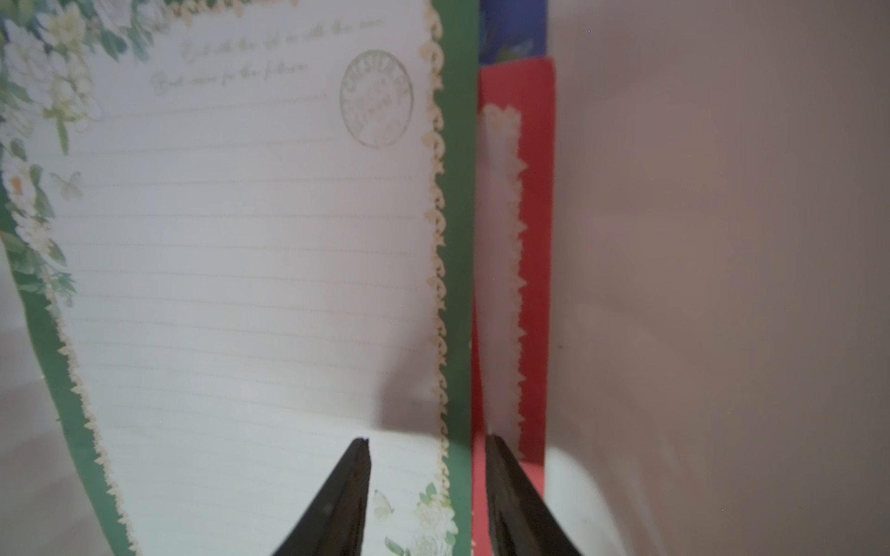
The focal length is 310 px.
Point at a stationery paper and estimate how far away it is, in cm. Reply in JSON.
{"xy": [517, 95], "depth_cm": 7.4}
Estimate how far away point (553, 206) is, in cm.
7.9
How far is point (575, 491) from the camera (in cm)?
10.0
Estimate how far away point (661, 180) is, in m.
0.07
